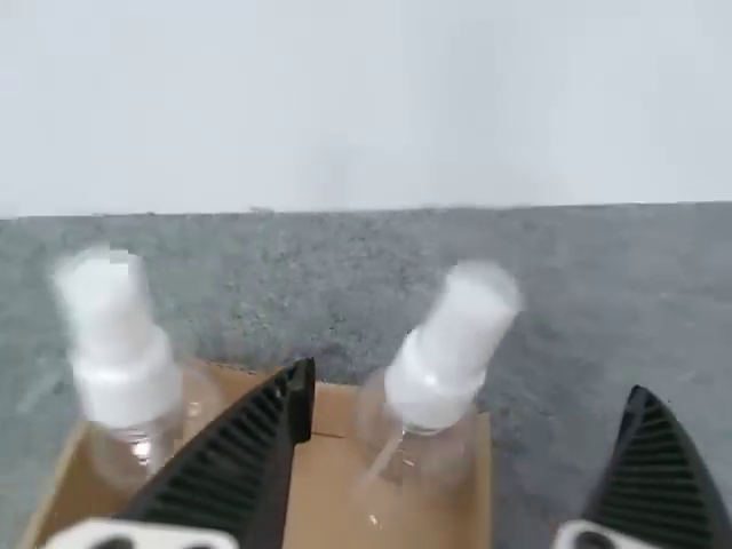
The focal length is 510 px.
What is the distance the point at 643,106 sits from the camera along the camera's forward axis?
37.9 centimetres

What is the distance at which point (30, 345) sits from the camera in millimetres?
344

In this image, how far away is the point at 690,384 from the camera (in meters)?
0.339

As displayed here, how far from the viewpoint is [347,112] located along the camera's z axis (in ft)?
1.191

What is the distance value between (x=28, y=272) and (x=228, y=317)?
0.508ft

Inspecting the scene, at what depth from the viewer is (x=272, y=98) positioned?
35.1 centimetres

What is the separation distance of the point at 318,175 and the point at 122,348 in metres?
0.263

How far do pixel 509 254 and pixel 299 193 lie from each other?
0.178 metres

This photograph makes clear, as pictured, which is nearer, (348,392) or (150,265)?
(348,392)

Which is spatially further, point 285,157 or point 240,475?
point 285,157

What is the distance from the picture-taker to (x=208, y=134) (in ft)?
1.224

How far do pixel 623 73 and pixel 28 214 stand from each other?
470 mm

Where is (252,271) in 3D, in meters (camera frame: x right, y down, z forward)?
(-0.094, -0.003, 0.391)

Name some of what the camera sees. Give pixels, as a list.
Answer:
- capped bottle [435,366]

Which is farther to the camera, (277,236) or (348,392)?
(277,236)

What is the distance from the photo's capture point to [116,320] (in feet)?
0.540

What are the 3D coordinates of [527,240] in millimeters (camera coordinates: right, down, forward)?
(123, -28, 418)

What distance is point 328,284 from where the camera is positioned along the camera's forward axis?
38.6cm
